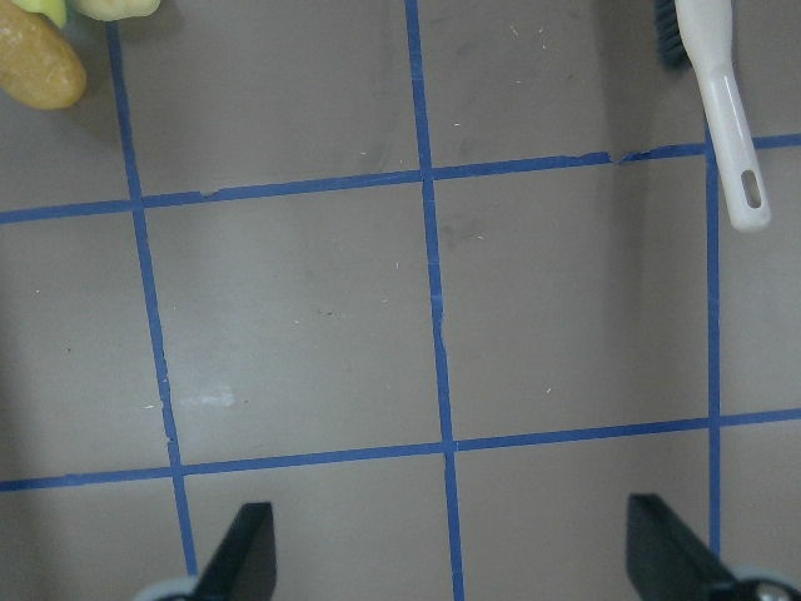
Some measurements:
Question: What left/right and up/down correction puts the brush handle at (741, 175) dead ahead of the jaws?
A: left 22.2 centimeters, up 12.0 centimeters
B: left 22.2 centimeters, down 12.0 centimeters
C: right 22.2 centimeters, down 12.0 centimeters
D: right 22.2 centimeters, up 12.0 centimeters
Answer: D

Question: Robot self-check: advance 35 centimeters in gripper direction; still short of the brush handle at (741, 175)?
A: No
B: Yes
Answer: A

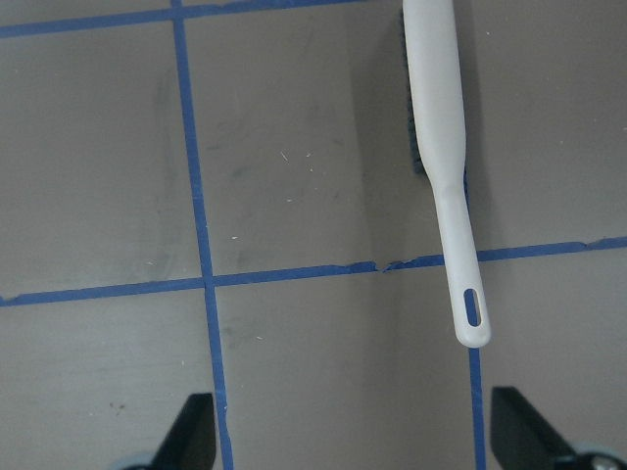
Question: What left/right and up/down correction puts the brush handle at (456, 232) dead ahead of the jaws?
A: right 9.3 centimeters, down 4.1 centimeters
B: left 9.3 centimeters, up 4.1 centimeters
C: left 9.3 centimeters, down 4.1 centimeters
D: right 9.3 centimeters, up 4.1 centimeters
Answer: D

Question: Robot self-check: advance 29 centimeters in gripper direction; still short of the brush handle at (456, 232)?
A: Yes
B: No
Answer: B

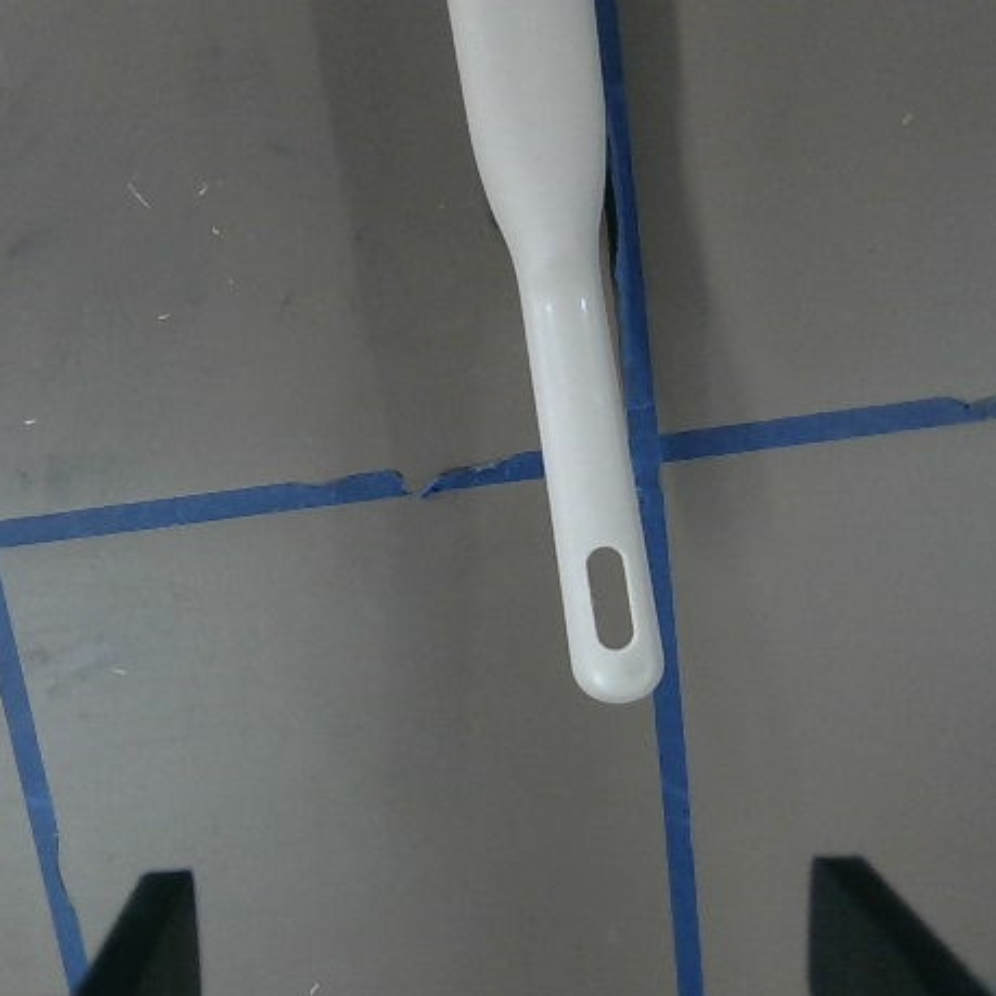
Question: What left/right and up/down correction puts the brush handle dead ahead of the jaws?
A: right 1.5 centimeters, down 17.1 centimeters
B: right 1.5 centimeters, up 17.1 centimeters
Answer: B

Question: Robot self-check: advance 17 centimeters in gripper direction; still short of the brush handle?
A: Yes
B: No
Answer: B

